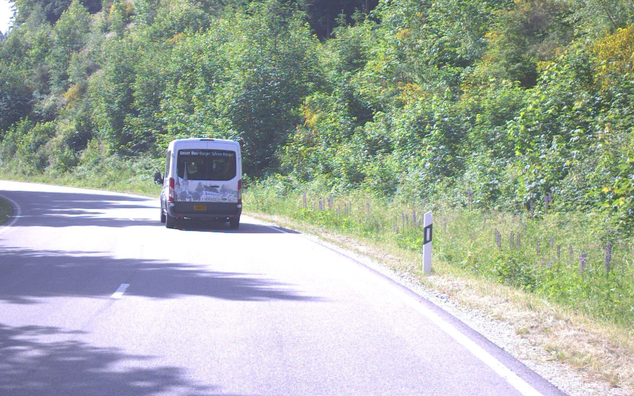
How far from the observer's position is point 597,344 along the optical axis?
34.9 ft

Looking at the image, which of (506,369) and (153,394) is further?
(506,369)

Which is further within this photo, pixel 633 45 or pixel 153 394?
pixel 633 45

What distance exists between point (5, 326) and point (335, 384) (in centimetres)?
477

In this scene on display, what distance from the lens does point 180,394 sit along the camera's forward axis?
8.50 m

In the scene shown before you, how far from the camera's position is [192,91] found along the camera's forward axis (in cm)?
6686

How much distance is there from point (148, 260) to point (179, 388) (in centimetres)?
1260

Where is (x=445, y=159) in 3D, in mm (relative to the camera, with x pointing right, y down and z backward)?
(3819, -1131, -35571)

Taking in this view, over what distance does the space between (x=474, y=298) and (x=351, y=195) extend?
28.8m

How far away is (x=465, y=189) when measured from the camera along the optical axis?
110ft

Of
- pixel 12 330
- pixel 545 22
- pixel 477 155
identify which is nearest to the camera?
pixel 12 330

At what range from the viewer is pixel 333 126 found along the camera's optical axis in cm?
5469

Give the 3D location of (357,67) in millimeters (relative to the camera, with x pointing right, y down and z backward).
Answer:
(1960, -6297, -58121)

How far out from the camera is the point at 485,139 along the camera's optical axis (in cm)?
3370

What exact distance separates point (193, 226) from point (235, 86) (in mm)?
27412

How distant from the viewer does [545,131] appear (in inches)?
1260

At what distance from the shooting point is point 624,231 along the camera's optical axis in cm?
1780

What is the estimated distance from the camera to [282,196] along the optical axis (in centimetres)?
4811

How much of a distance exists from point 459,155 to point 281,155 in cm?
2452

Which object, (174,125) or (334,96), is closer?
(334,96)

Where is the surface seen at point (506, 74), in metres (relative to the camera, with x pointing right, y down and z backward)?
(6.27, -4.06, -39.57)

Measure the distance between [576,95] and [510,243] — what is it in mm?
10159

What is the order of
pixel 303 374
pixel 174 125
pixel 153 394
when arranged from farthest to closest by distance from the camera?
1. pixel 174 125
2. pixel 303 374
3. pixel 153 394
